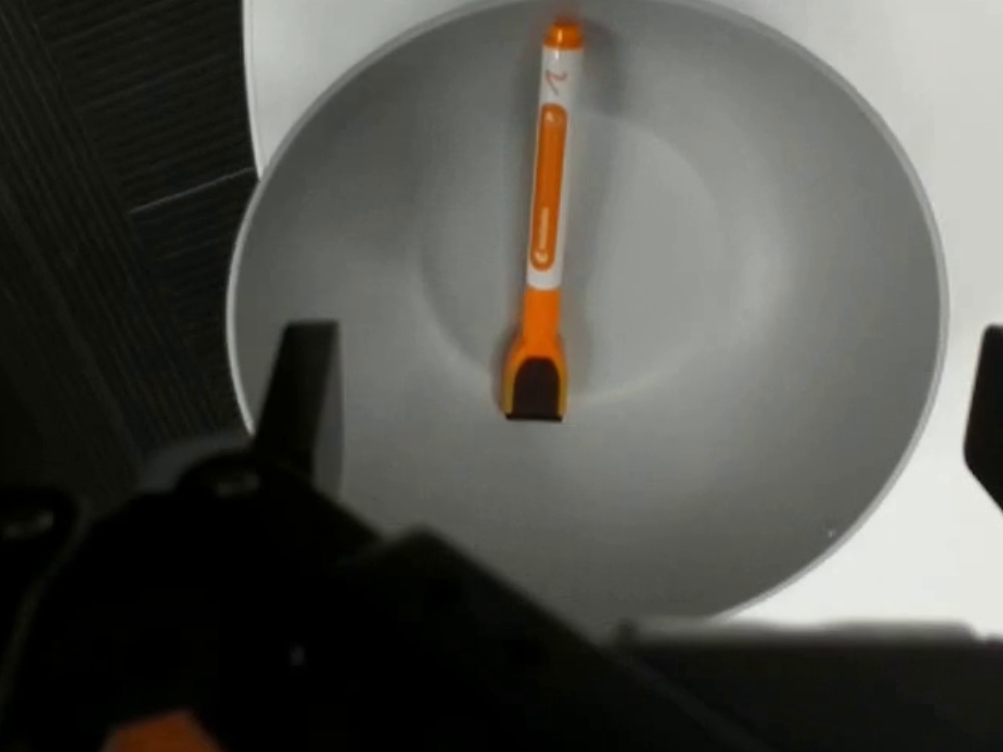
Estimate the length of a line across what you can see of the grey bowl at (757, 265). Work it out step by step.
True size ≈ 17.1 cm
Edge pixels: (290, 136), (914, 445)
Size in pixels = √((914 - 290)² + (445 - 136)²) = 696 px
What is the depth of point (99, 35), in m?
1.068
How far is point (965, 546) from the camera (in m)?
0.366
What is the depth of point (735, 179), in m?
0.328
